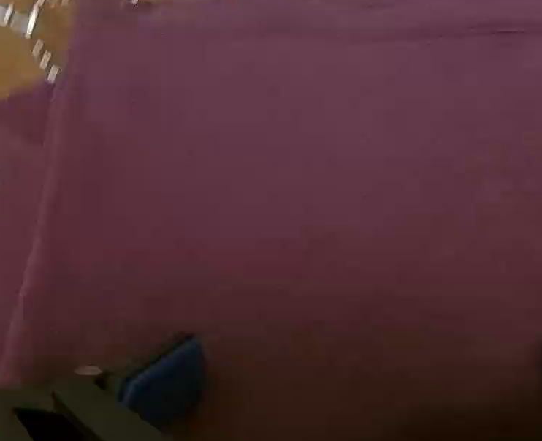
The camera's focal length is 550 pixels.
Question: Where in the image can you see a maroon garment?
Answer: (409, 168)

